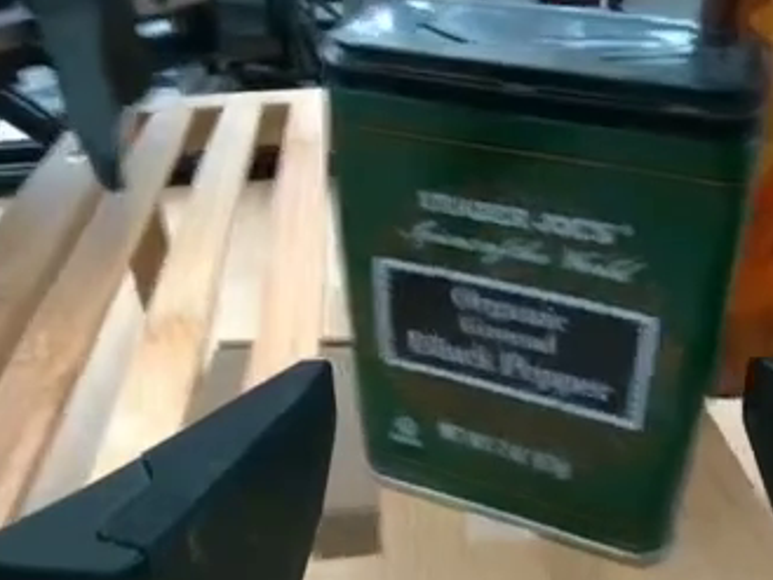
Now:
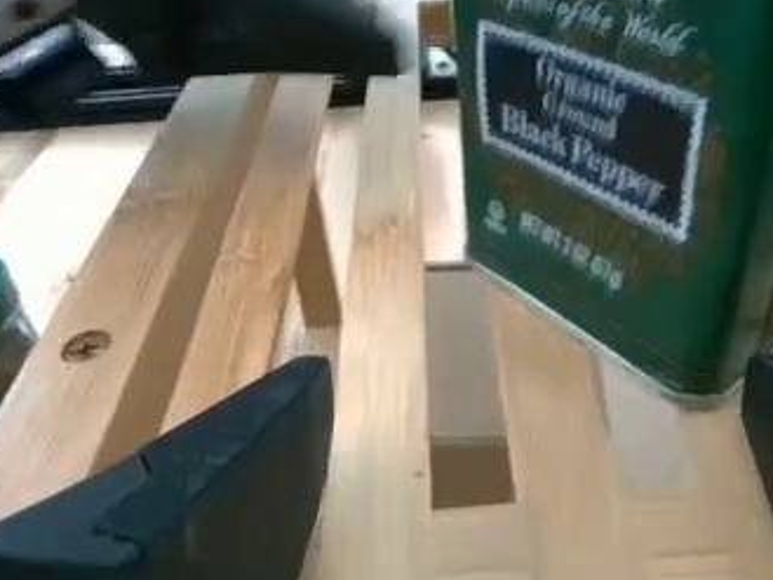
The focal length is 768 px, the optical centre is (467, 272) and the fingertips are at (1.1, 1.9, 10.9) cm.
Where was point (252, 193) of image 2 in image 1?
[59, 293]
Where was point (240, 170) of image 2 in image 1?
[55, 270]
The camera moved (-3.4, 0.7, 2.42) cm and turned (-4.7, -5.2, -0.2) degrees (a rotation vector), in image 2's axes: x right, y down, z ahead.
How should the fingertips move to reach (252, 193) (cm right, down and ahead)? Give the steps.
Match in image 1: (59, 293)
Lens distortion: small
With the camera's turn undone = (59, 293) rotated by (4.7, 5.2, 0.2) degrees = (144, 229)
Shift in x = 144 - 252 = -108 px
Pixels from centre = 144 - 467 = -323 px
Depth = (focal length · move right - pixels from centre · move ahead) / shift = (768 · (-3.4) - (-323) · 2.42) / (-108) = (-2611.2 - (-781.66)) / (-108) = -1829.54 / (-108) = 16.9 cm
Right of the camera = (x - centre x) · depth / focal length = (252 - 467) · 16.9 / 768 = -4.7 cm
Down from the camera = (y - centre y) · depth / focal length = (193 - 272) · 16.9 / 768 = -1.7 cm
From the fingertips = (right, down, depth) - fingertips = (-4.7, -1.7, 16.9) - (1.1, 1.9, 10.9) = (-5.8, -3.6, 6.0) cm
Between the fingers? no
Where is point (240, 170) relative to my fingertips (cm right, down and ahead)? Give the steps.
Match in image 1: (55, 270)
Lens distortion: small
With the camera's turn undone = (55, 270) rotated by (4.7, 5.2, 0.2) degrees = (140, 207)
Shift in x = 140 - 240 = -100 px
Pixels from centre = 140 - 467 = -327 px
Depth = (focal length · move right - pixels from centre · move ahead) / shift = (768 · (-3.4) - (-327) · 2.42) / (-100) = (-2611.2 - (-791.34)) / (-100) = -1819.86 / (-100) = 18.2 cm
Right of the camera = (x - centre x) · depth / focal length = (240 - 467) · 18.2 / 768 = -5.4 cm
Down from the camera = (y - centre y) · depth / focal length = (170 - 272) · 18.2 / 768 = -2.4 cm
From the fingertips = (right, down, depth) - fingertips = (-5.4, -2.4, 18.2) - (1.1, 1.9, 10.9) = (-6.5, -4.3, 7.3) cm
Between the fingers? no
